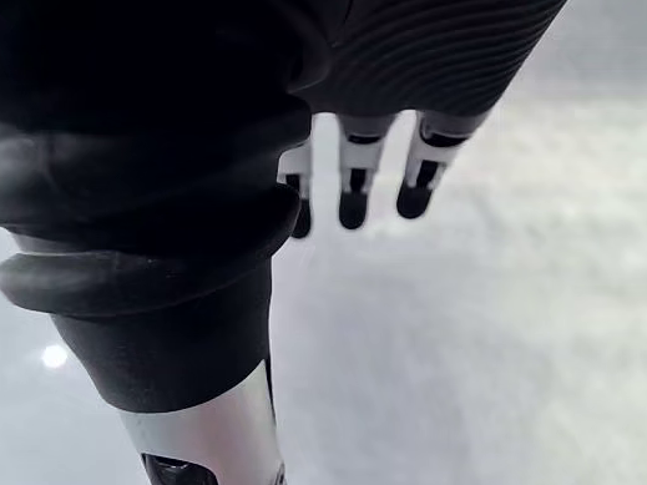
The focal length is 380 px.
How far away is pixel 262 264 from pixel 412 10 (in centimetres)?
5.3

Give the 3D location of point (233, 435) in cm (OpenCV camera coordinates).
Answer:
(-2.0, 4.3, 8.0)

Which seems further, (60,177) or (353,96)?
(353,96)

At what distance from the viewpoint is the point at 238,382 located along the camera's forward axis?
76 millimetres

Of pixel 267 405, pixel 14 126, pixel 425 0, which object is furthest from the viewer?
pixel 267 405

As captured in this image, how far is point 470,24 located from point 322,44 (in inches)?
1.19

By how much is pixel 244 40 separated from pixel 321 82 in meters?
0.039

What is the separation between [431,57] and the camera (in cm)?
7.9

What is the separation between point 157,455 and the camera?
76 millimetres

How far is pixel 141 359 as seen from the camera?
0.212 ft

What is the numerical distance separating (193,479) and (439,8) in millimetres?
105

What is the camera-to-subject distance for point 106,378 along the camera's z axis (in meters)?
0.068

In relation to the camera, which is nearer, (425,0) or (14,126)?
(14,126)

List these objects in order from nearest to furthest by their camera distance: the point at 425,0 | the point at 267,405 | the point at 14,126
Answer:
1. the point at 14,126
2. the point at 425,0
3. the point at 267,405

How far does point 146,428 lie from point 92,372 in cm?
1.6

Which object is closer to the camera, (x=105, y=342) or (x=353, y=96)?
(x=105, y=342)

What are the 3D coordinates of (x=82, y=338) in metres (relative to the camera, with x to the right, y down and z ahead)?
(-0.041, 0.016, 0.063)

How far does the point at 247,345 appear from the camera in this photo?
75mm

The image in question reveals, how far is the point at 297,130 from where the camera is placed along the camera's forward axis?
6.3 cm

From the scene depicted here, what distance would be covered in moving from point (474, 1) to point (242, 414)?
0.092 m

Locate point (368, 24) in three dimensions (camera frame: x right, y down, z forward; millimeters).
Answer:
(8, -39, 70)

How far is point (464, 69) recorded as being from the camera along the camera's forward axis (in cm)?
8.3

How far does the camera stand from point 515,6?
6.9 cm
